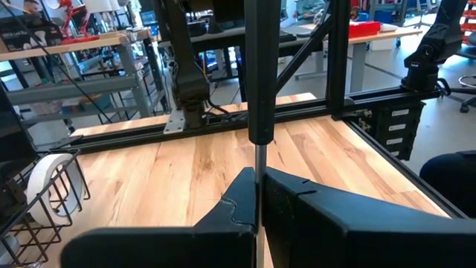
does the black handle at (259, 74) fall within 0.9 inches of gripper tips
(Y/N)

N

